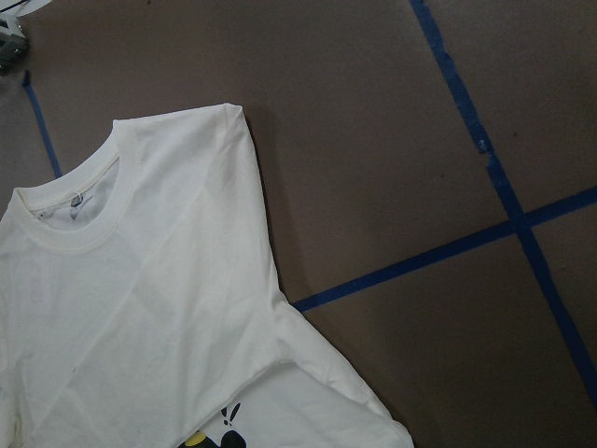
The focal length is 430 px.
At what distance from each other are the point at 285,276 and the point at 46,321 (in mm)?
304

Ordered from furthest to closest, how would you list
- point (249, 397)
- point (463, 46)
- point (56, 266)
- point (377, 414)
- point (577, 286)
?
point (56, 266) → point (249, 397) → point (377, 414) → point (463, 46) → point (577, 286)

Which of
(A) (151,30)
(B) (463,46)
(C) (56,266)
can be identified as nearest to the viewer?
(B) (463,46)

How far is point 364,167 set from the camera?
34.0cm

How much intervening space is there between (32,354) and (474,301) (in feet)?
1.587

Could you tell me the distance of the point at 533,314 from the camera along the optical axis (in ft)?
0.971

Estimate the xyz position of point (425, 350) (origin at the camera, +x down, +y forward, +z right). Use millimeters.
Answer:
(96, 325, 95)

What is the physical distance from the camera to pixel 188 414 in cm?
40.6

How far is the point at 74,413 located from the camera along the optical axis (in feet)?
1.547

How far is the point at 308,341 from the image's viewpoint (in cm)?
35.0

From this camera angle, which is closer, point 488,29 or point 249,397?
point 488,29

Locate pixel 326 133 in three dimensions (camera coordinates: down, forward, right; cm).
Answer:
(-7.3, 35.2, 2.2)

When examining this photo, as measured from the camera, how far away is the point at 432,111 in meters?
0.318

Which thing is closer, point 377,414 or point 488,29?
point 488,29

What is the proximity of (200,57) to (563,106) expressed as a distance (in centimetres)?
30.0

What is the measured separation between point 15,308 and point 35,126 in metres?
0.214

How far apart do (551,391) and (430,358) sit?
8.1cm

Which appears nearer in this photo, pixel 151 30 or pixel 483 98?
pixel 483 98

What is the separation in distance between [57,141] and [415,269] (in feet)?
1.330

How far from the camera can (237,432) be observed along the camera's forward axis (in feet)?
1.272

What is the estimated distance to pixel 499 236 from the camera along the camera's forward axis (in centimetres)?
30.3

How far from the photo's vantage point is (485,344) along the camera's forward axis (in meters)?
0.308

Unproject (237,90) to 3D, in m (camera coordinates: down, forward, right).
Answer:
(-0.118, 0.385, -0.056)
